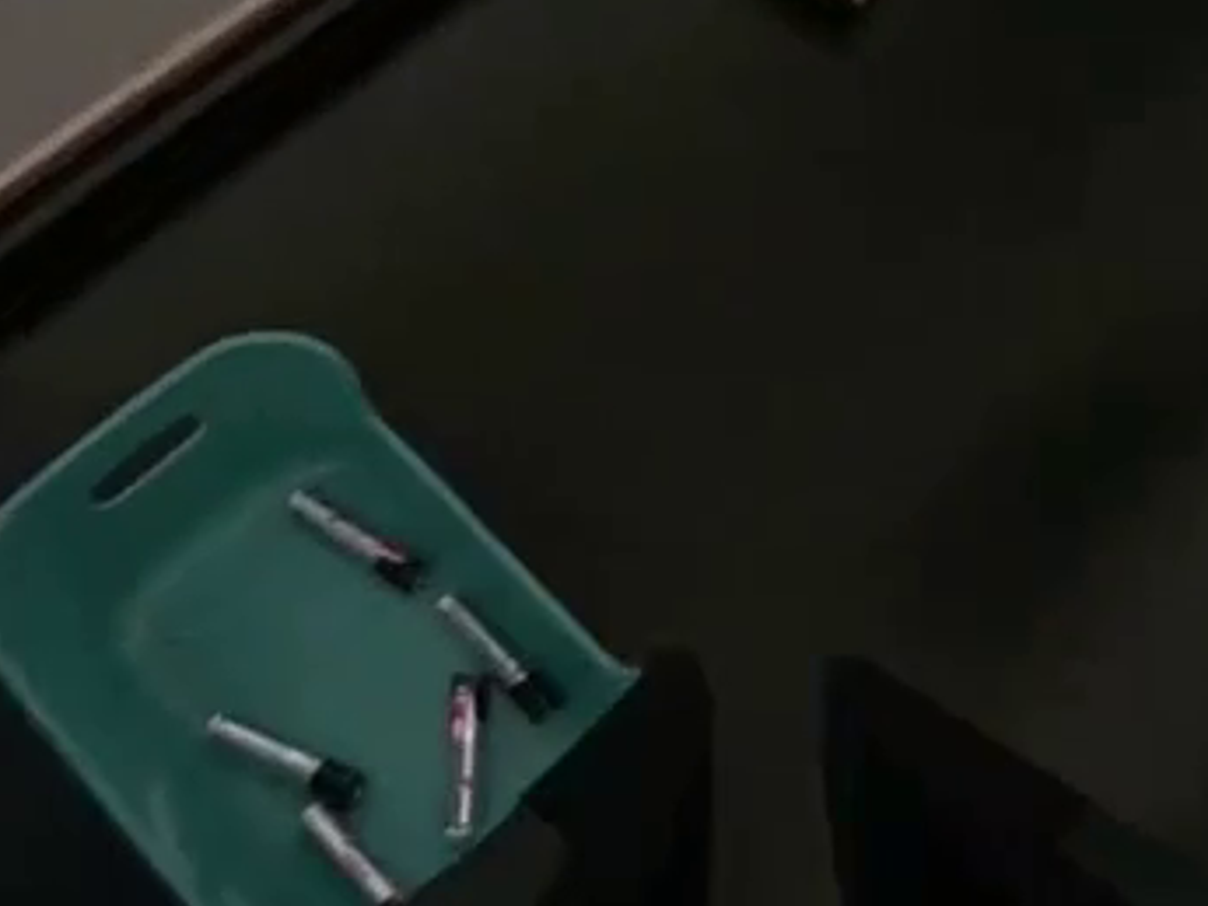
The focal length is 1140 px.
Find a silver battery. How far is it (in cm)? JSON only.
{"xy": [327, 830], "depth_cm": 28.7}
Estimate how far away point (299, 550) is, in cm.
31.6
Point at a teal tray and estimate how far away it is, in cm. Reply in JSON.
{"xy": [169, 610], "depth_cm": 30.9}
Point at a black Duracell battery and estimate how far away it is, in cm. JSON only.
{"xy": [397, 564], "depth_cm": 31.1}
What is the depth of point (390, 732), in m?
0.30
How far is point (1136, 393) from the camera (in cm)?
34.7
